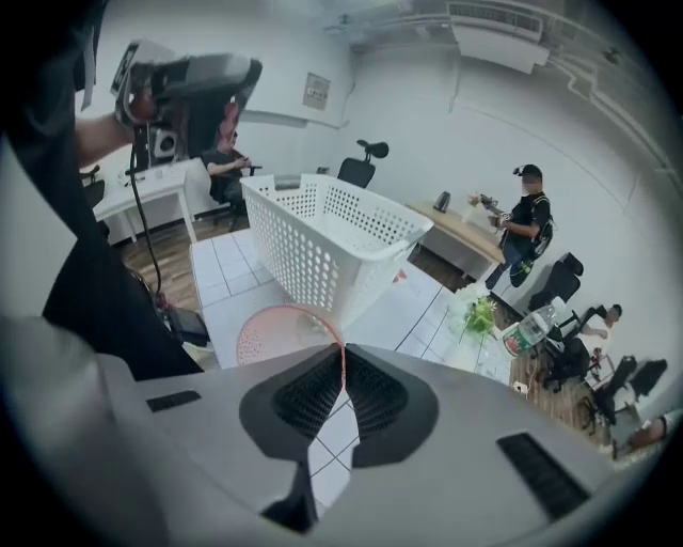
Euclidean the basket at (321,255)–the spot at pixel (456,255): 263 centimetres
the spot at pixel (477,278) or the spot at pixel (212,316) in front: the spot at pixel (212,316)
nearer of the spot at pixel (358,220) and the basket at (321,255): the basket at (321,255)
range to the spot at pixel (348,130): 246 centimetres
